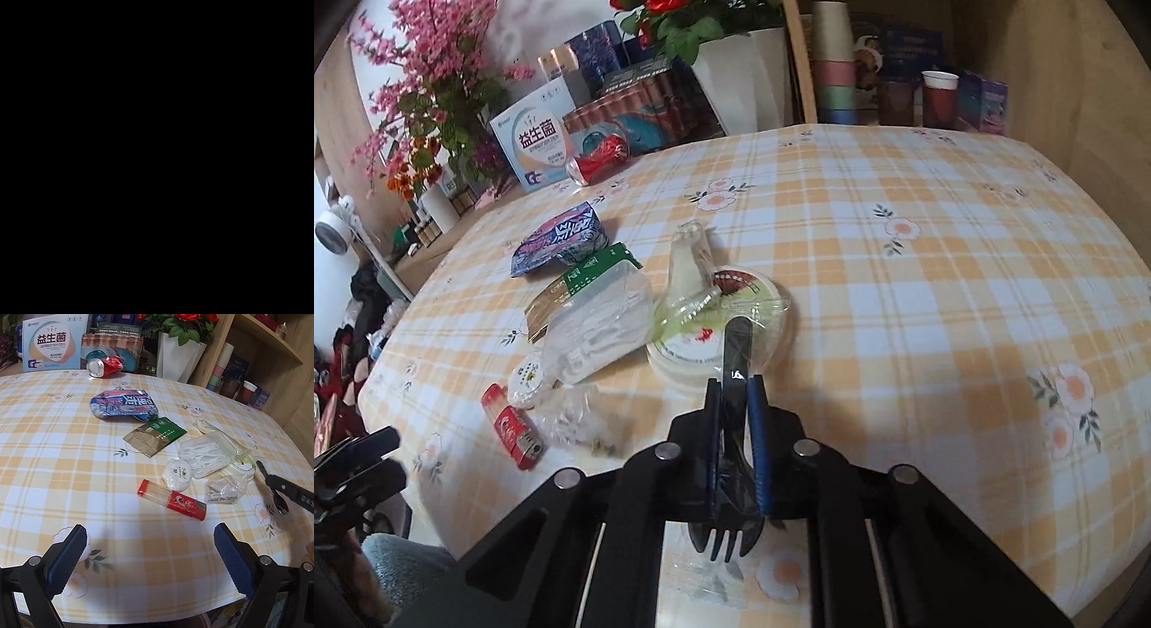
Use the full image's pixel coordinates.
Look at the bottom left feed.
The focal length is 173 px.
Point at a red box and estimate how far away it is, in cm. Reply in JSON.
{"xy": [171, 499], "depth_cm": 19.3}
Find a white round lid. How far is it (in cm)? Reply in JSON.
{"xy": [176, 474], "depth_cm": 21.1}
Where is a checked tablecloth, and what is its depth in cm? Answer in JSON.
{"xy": [24, 465], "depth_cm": 18.2}
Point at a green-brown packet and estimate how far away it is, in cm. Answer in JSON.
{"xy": [154, 435], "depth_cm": 26.3}
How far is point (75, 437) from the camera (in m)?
0.23
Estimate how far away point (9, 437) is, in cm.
20.3
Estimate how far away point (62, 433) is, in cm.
23.4
